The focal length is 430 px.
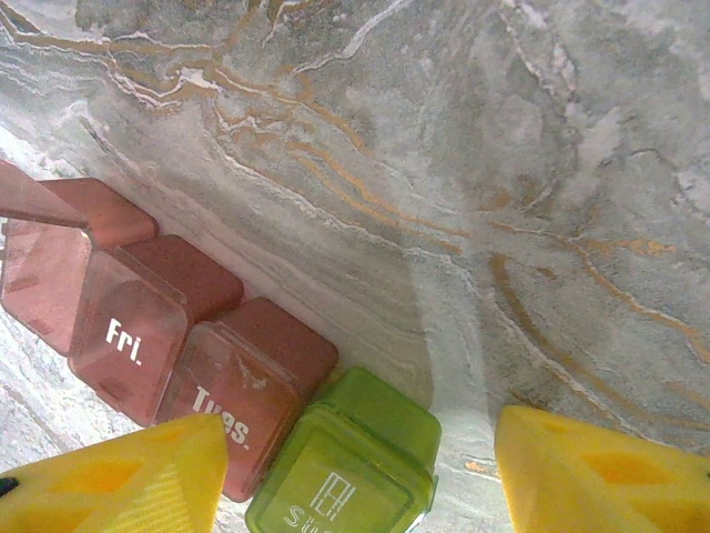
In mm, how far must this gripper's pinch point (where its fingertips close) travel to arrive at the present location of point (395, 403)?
9

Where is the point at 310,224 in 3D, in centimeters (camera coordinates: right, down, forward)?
(-1.1, -1.0, 9.8)

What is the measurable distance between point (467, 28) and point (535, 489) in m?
0.082

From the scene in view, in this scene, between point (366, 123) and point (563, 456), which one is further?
point (366, 123)

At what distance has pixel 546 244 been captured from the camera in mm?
82

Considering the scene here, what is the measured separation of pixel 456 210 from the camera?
86 millimetres

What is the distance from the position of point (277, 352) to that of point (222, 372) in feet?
0.039

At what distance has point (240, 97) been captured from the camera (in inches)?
3.78

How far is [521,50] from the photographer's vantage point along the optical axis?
0.075 metres

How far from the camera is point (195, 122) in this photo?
102 millimetres

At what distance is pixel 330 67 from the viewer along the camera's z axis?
87mm

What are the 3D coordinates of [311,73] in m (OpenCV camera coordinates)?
(-0.009, -0.040, 0.089)

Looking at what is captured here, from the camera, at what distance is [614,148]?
74 mm

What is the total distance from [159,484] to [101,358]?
0.050 m

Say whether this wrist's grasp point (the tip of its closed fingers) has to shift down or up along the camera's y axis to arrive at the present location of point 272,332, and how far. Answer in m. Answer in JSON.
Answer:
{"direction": "up", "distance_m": 0.021}

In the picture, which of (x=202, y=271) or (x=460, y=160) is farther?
(x=202, y=271)

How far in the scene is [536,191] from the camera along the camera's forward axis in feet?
0.262

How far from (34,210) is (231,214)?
1.55 inches

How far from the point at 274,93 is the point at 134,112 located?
0.040 metres

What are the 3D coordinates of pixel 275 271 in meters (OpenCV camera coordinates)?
(-0.020, 0.001, 0.105)

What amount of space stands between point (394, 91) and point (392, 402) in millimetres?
65

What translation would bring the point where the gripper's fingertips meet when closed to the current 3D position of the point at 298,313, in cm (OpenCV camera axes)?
(-1.5, -2.4, 1.3)

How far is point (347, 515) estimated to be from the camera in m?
0.084

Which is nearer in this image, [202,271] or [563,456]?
[563,456]

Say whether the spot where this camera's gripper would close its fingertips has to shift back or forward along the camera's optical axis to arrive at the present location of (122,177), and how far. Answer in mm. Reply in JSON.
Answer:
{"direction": "forward", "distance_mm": 21}
